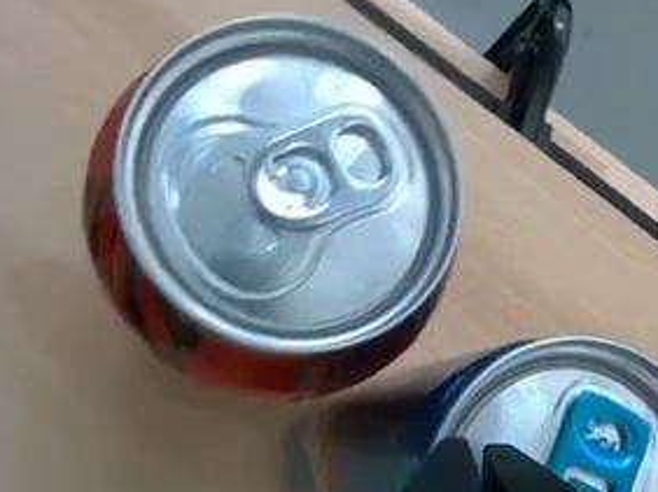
<question>Which is closer: the blue-topped can @ 360,444, the red Coca-Cola can @ 271,194? Return JSON.</question>
<answer>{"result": "red Coca-Cola can"}</answer>
<question>Grasp planning: width of the red Coca-Cola can @ 271,194 (metres)? Return JSON.</question>
<answer>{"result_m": 0.060}</answer>
<question>what's the real distance the red Coca-Cola can @ 271,194 to the blue-topped can @ 360,444
Answer in metres. Return JSON.</question>
<answer>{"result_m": 0.137}</answer>
